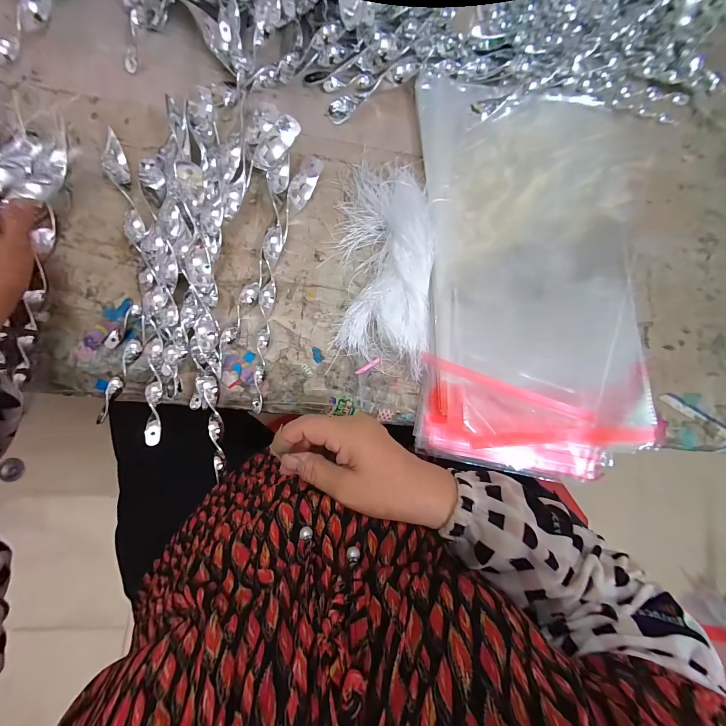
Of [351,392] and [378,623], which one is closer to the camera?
[378,623]

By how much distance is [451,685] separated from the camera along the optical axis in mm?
154

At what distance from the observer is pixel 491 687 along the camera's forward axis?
0.509ft

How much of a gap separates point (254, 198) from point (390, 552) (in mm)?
371

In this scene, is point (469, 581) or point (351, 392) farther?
point (351, 392)

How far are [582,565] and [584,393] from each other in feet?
0.63

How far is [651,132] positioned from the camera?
1.499 feet

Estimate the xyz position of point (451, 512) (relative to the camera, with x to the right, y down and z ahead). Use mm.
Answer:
(65, 110, 232)

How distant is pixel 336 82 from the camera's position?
37.1 centimetres

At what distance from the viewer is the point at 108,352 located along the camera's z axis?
12.16 inches

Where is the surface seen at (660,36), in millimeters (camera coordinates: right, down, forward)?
(405, -445, 430)

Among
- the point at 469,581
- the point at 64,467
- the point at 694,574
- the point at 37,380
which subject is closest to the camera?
the point at 469,581

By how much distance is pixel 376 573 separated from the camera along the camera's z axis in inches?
8.30

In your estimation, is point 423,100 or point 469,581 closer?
point 469,581

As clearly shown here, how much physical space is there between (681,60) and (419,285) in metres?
0.52

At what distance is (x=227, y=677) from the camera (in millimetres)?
154

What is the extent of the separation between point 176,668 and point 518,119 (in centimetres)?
60.4

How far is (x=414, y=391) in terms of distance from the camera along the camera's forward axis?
1.152 feet

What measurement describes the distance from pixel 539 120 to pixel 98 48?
0.52 metres

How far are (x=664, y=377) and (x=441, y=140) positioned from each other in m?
0.41

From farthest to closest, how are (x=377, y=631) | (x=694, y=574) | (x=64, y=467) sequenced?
(x=694, y=574), (x=64, y=467), (x=377, y=631)

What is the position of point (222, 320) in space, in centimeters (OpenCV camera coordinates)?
(-14.5, -4.4, 32.6)

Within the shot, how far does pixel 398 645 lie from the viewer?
6.48 inches
